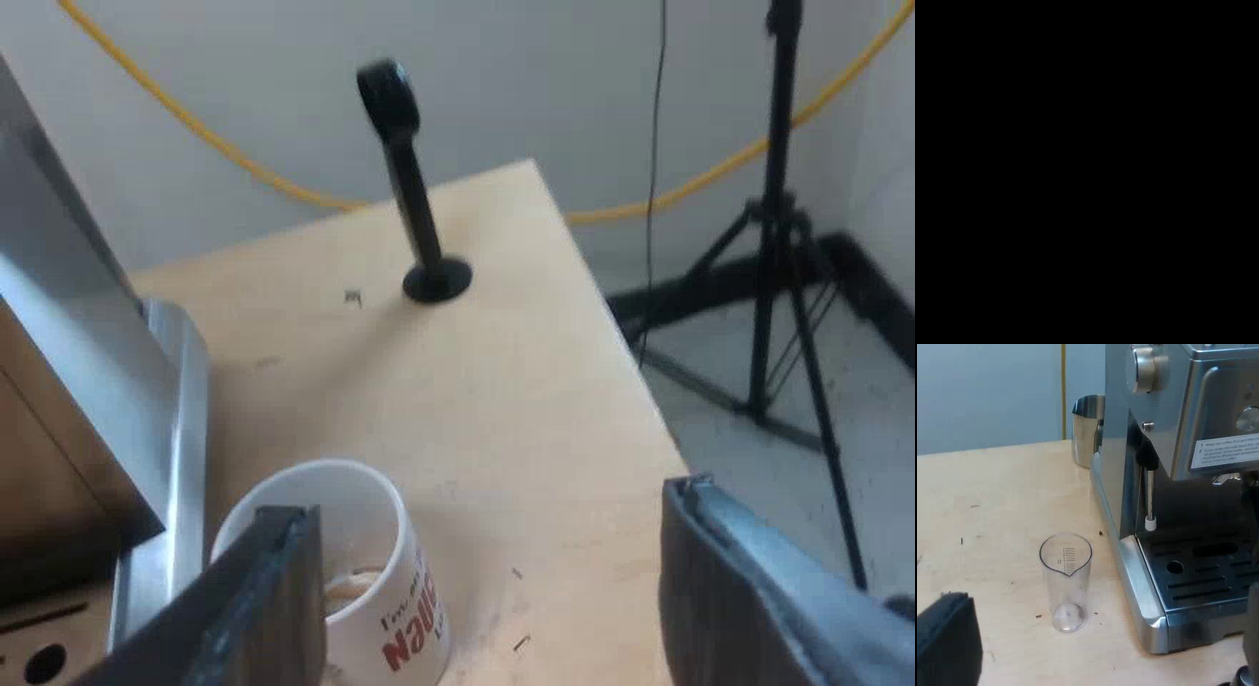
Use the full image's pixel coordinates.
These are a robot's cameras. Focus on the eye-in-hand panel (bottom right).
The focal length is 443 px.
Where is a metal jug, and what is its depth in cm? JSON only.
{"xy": [1088, 428], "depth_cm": 66.9}
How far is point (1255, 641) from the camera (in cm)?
11.3
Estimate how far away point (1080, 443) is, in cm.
69.4
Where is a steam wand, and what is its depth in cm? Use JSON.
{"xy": [1150, 492], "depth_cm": 47.2}
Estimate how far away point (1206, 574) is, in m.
0.489
